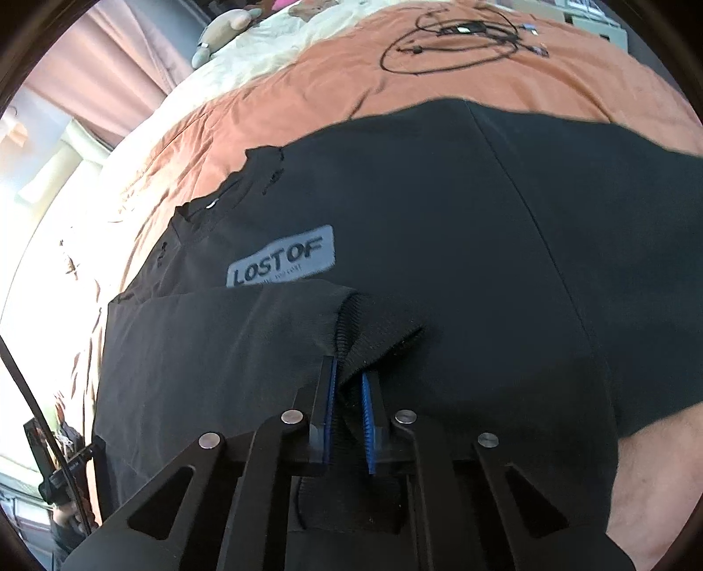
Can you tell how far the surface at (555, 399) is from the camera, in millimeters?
104 millimeters or so.

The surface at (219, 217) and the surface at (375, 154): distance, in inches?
Straight line: 7.5 inches.

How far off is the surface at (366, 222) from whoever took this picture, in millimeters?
Roughly 184 millimeters from the viewpoint.

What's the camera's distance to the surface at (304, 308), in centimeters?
That's 17.2 centimeters.

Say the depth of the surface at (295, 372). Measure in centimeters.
Roughly 15.7 centimeters from the viewpoint.

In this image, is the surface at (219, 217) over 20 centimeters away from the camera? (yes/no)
Yes.

